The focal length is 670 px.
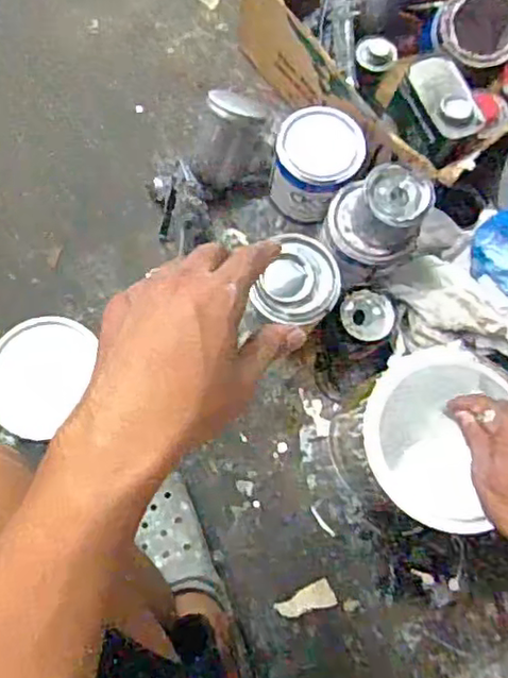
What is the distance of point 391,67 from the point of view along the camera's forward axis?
2.736 ft

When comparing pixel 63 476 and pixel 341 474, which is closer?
pixel 63 476

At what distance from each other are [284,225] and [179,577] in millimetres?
456

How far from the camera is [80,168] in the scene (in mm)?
892

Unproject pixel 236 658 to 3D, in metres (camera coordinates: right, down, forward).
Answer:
(-0.022, 0.325, 0.746)

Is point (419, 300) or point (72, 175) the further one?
point (72, 175)

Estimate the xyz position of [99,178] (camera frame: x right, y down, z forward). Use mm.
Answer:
(-215, -225, 890)

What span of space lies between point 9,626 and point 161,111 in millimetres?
763

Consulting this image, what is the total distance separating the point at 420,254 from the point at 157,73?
458 millimetres

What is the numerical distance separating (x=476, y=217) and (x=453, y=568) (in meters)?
0.414

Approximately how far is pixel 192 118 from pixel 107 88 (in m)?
0.144

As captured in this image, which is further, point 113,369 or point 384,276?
point 384,276

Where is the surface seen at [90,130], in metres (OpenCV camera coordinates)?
(-0.235, -0.301, 0.912)

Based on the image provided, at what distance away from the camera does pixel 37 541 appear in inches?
12.52

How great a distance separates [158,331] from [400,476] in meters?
0.397

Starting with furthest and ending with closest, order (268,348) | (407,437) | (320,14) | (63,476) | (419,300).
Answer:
(320,14), (419,300), (407,437), (268,348), (63,476)

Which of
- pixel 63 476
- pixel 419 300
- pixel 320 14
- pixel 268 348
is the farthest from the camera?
pixel 320 14

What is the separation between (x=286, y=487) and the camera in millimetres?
844

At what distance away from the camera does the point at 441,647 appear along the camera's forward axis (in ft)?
2.685

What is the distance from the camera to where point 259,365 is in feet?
1.356

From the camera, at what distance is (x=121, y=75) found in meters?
0.941

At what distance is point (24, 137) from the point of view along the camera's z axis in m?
0.901

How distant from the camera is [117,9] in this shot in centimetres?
97.2
